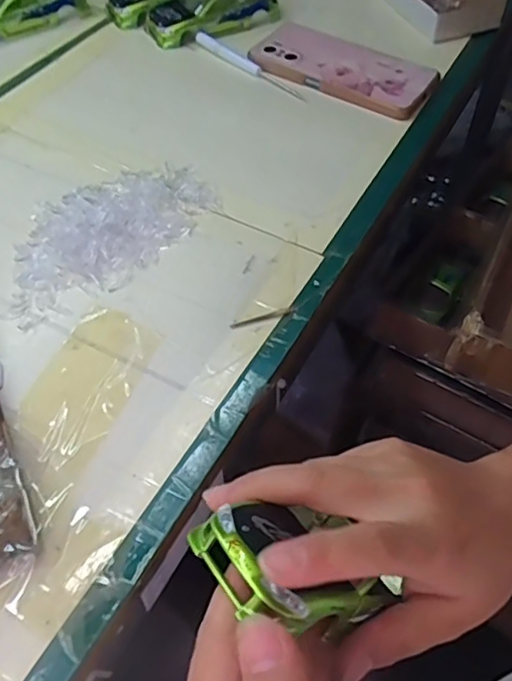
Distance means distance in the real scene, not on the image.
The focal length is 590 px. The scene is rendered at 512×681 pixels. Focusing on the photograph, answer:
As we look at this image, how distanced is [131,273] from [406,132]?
256mm

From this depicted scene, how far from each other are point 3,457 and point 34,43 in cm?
42.1

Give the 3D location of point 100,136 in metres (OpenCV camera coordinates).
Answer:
(-0.121, -0.160, 0.476)

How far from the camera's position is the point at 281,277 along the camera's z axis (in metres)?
0.387

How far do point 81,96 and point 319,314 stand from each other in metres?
0.498

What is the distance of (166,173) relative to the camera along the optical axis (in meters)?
0.446

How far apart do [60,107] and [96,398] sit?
28.2 centimetres

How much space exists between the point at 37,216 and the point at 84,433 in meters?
0.176

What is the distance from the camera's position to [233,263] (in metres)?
0.397

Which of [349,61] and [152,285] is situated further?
[349,61]

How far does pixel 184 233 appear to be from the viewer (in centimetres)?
41.2

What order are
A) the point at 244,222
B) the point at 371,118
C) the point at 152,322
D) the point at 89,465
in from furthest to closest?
1. the point at 371,118
2. the point at 244,222
3. the point at 152,322
4. the point at 89,465

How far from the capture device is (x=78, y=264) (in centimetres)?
39.0

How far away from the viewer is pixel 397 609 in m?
0.217

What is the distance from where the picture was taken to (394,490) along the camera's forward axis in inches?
8.74

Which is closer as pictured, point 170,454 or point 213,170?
point 170,454

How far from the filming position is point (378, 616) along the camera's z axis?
215mm

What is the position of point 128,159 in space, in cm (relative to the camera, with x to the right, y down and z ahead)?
(-9.6, -13.7, 45.7)

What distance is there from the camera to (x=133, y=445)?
32.0 cm

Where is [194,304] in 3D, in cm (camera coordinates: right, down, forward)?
(-3.9, -2.3, 37.7)

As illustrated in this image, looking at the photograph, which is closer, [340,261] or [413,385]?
[340,261]

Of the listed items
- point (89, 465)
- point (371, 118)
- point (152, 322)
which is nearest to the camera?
point (89, 465)

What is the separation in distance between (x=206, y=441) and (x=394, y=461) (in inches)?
4.60
